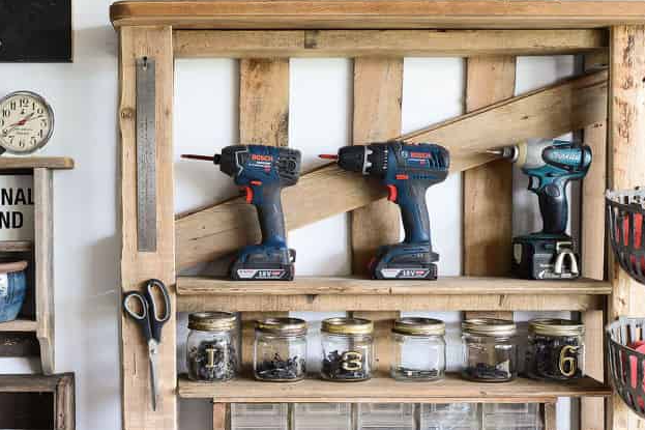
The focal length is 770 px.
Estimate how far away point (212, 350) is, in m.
1.877
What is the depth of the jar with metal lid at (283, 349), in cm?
190.8
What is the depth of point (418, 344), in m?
1.940
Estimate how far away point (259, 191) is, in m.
1.850
